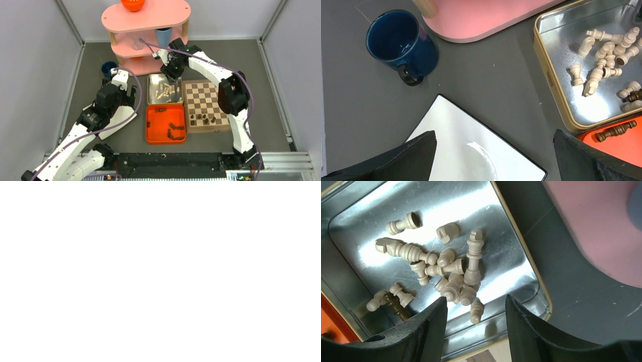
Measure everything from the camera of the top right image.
How far forward is the glossy white sheet @ <474, 172>, measured from the fingertips along where the gripper points?

4.7 centimeters

Which way is the glossy white sheet @ <474, 172> from the gripper, left or right?

left

